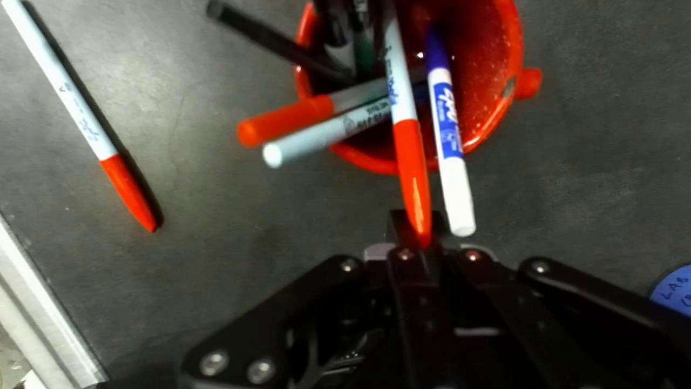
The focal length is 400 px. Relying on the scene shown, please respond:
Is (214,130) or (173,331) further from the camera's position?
(173,331)

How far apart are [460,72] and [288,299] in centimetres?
14.1

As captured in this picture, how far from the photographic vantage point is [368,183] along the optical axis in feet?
0.846

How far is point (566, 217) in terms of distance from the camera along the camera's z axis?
0.910 ft

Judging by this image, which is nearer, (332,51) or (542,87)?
(332,51)

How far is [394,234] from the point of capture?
0.150 m

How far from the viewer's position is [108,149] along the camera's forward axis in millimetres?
232

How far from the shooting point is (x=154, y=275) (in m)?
0.270

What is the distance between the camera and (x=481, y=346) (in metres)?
0.090

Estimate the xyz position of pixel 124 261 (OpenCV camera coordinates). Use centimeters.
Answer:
(-14.8, 4.4, 26.4)

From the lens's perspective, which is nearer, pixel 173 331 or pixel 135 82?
pixel 135 82

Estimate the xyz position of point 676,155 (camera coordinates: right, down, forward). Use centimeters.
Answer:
(22.2, -2.7, 26.7)

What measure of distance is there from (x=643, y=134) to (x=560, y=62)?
0.079 metres

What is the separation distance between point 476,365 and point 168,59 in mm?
221

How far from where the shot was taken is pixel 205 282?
27.4cm

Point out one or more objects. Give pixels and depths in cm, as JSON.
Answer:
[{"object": "orange-capped pen", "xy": [405, 127], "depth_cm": 15.6}]

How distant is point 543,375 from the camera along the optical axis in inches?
2.92

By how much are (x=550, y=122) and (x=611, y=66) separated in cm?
4.7
